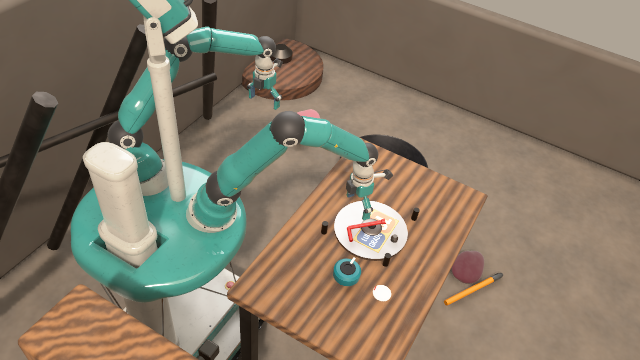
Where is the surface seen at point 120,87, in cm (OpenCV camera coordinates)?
(-75.0, -34.8, 204.6)

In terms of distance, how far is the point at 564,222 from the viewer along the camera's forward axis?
10.157 ft

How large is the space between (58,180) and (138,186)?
131.1cm

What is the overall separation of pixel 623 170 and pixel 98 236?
309.2cm

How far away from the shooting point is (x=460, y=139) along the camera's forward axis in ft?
11.549

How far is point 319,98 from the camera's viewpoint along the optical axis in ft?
12.103

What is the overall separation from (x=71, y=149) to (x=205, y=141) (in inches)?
34.70

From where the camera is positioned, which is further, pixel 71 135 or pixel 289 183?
pixel 289 183

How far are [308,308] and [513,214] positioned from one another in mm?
1826

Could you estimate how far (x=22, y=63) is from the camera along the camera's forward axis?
213.6 cm

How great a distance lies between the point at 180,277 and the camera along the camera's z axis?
1.617 meters

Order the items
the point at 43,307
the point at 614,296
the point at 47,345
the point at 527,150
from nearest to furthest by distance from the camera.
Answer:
the point at 47,345, the point at 43,307, the point at 614,296, the point at 527,150

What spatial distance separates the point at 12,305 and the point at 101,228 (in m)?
1.171

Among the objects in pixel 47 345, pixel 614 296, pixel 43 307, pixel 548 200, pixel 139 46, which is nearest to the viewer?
pixel 47 345

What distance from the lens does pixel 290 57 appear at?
12.125 ft

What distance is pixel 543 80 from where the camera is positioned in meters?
3.301

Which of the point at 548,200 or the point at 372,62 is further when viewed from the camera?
the point at 372,62

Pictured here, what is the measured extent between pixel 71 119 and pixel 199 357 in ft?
4.836

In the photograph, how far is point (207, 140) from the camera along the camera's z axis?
3309mm

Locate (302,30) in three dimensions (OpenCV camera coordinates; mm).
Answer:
(-129, -1104, 4023)

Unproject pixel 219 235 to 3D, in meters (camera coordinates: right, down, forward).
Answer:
(-0.318, 0.176, 1.726)

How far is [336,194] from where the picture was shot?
6.669ft

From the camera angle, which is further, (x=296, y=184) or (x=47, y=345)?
(x=296, y=184)
